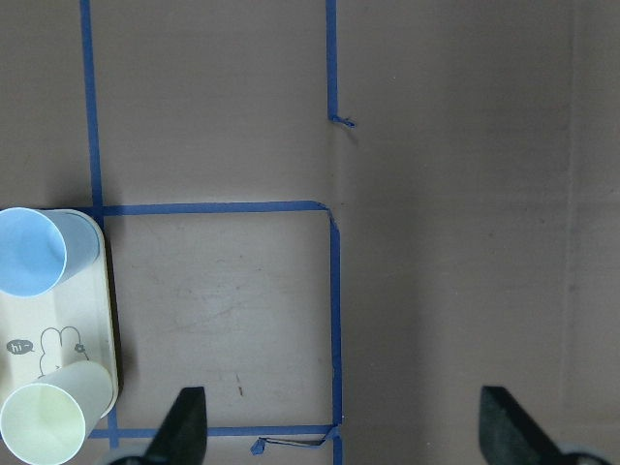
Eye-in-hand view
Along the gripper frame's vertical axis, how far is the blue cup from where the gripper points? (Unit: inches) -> up by 0.5
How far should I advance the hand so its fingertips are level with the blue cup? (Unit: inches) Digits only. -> 11.6
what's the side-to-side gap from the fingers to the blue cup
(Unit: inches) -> left by 11.2
